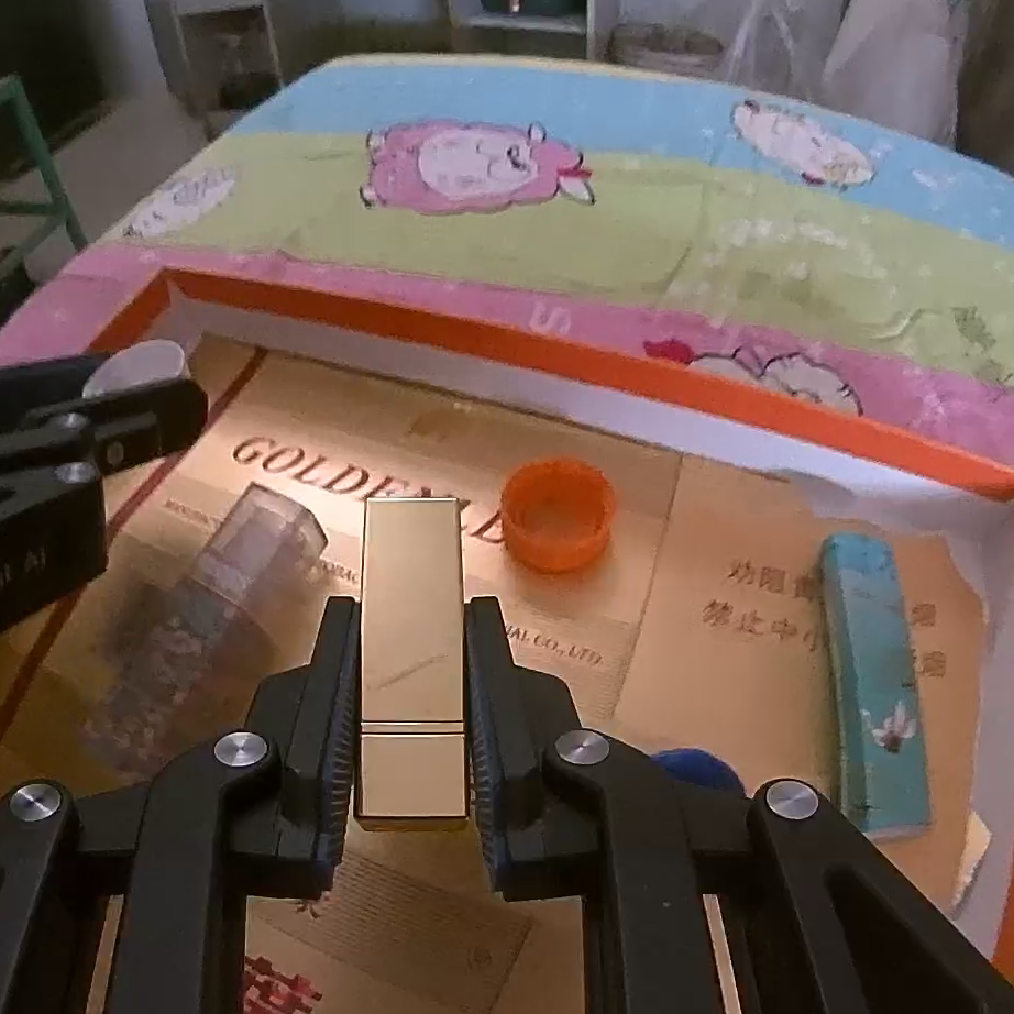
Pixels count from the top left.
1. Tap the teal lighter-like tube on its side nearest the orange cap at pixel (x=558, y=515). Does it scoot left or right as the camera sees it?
right
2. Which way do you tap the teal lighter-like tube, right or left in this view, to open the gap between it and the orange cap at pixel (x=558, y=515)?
right
